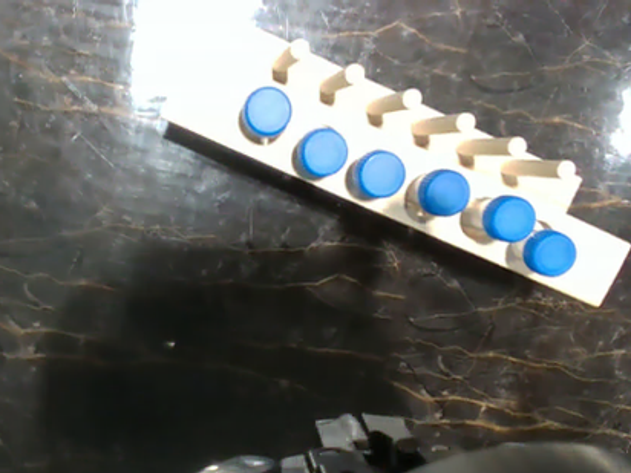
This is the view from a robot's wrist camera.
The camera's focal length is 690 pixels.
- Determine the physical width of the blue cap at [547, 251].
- approx. 21 mm
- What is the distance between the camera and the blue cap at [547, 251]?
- approx. 310 mm
